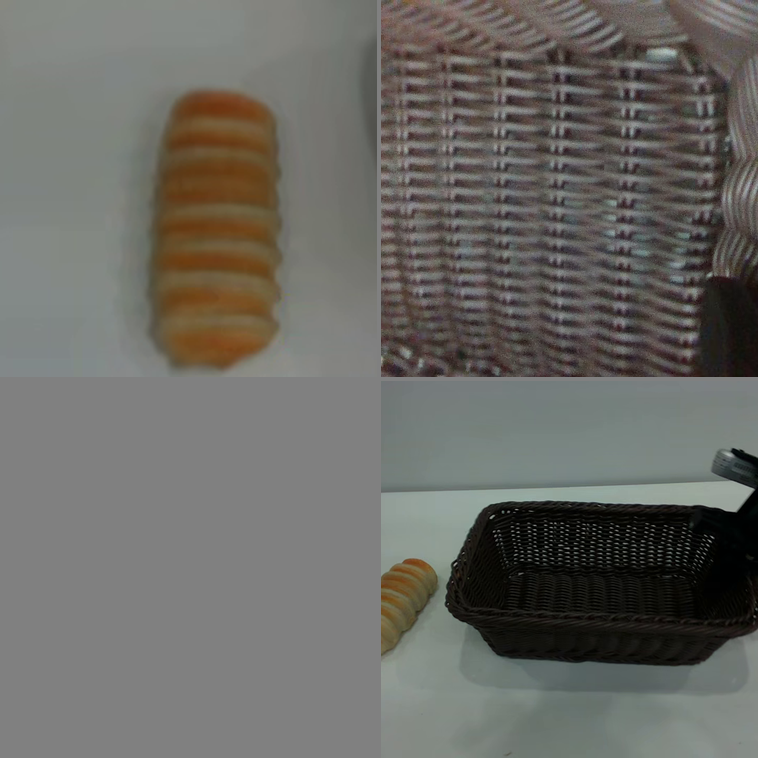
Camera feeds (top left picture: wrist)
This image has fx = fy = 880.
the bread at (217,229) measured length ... 14.7 centimetres.
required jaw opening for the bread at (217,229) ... 6.4 centimetres.
